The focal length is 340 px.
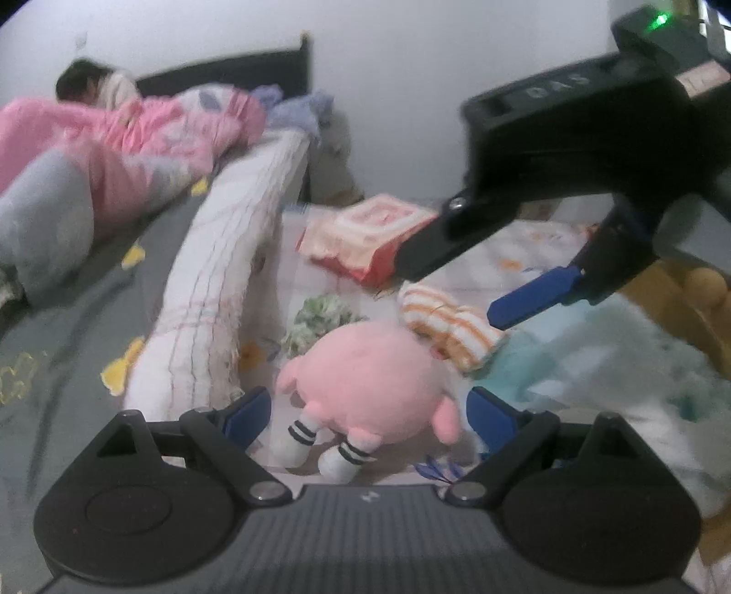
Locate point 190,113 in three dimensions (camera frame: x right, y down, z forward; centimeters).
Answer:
(-49.1, -54.0, 71.6)

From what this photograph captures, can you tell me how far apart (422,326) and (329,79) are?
1711 mm

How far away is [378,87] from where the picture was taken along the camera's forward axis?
1.522 metres

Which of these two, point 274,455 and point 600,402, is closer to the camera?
point 600,402

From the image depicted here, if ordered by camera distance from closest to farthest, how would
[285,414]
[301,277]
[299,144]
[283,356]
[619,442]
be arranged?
[619,442], [285,414], [283,356], [301,277], [299,144]

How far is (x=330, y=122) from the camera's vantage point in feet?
5.276

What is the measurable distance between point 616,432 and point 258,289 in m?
0.366

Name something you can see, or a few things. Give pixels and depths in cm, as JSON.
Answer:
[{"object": "orange-and-white striped rolled cloth", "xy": [450, 327], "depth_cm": 29.5}, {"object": "round pink plush toy", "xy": [373, 373], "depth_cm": 21.5}, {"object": "long white bolster pillow", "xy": [219, 283], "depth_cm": 27.1}, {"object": "green-and-white scrunched cloth", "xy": [320, 322], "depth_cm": 30.1}]

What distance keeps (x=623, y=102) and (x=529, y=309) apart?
0.128 meters

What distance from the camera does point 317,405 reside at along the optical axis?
217mm

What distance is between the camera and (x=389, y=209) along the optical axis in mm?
462

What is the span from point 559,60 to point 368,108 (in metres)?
1.107

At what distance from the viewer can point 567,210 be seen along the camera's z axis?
151.8 cm

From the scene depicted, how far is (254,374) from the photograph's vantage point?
0.280 meters

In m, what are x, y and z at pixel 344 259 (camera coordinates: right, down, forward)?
(-0.030, -0.060, 0.392)

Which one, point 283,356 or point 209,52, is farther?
point 209,52

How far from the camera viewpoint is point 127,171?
40.4 cm

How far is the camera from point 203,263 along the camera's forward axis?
0.300 meters
